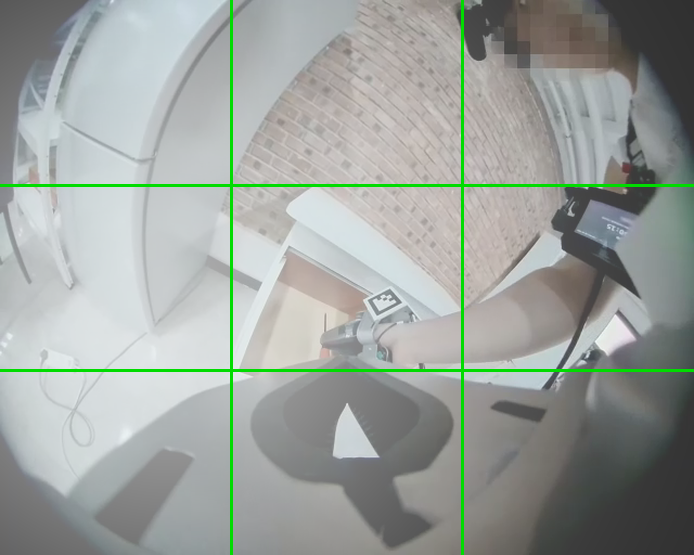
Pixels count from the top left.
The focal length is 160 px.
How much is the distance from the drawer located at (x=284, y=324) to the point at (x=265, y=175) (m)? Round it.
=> around 0.73m
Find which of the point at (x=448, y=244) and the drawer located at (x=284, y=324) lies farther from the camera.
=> the point at (x=448, y=244)
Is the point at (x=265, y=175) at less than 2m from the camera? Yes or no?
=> yes
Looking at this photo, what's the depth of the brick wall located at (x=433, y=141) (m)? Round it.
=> around 0.66m
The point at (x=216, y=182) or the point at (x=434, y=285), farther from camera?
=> the point at (x=434, y=285)
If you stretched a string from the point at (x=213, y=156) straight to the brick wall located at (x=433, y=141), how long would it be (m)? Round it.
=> around 0.99m
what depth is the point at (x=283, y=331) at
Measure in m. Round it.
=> around 0.39m
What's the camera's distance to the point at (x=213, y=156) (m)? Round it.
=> around 0.38m
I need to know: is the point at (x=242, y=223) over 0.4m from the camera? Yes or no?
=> yes
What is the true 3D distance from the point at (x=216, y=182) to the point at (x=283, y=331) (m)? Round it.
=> around 0.64m
